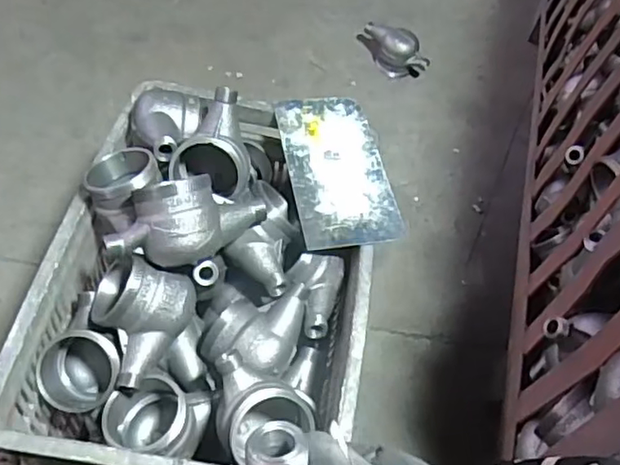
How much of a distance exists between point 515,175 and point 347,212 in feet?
2.249

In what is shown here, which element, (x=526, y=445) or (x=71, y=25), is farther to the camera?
(x=71, y=25)

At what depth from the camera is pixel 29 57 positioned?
1398mm

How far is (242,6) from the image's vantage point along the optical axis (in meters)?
1.611

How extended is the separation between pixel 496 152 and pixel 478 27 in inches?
20.45

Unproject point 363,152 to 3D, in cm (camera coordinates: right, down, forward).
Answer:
(7.3, -10.8, 82.1)

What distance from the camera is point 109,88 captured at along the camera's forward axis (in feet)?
4.423

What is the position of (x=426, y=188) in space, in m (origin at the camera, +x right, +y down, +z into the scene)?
(0.239, -0.091, 1.234)

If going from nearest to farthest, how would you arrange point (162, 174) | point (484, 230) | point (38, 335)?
point (38, 335) < point (162, 174) < point (484, 230)

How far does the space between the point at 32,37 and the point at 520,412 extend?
1314 millimetres

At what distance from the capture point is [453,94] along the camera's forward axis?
1.483m

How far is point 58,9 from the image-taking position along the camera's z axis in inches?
58.65

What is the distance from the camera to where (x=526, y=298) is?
88.6cm

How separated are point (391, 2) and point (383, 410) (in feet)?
4.053

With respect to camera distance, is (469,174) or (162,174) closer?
(162,174)

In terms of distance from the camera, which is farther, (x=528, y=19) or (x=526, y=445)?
(x=528, y=19)

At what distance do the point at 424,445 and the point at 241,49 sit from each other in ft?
3.365

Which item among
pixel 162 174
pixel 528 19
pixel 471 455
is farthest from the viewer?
pixel 528 19

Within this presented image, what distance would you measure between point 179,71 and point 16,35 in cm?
39.2

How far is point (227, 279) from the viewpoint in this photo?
78.6 centimetres

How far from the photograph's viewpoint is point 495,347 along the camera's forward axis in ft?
3.255

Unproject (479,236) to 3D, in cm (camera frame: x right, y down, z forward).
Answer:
(33.3, 0.7, 117.9)

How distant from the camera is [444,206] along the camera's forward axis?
3.974 ft
